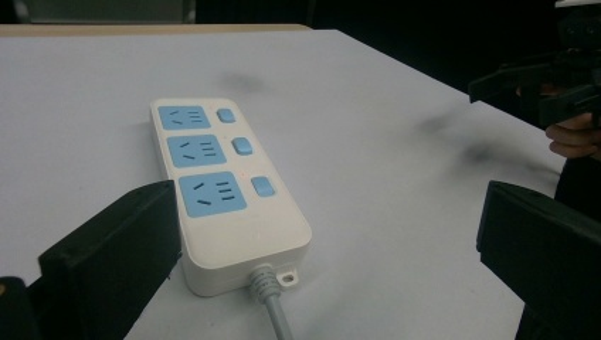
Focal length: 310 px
[request] What's the camera's distance to the point at (190, 240)?
[reply] Estimated at 157 millimetres.
[request] Which is more close to camera, the point at (295, 152) or the point at (145, 46)?
[reply] The nearer one is the point at (295, 152).
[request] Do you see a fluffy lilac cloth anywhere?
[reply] No
[request] What is the depth value of the power strip seen at (220, 189)?
[reply] I'd estimate 189 millimetres.
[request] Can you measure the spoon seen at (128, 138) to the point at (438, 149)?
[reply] I'd need a view that shows the spoon, and this one doesn't.
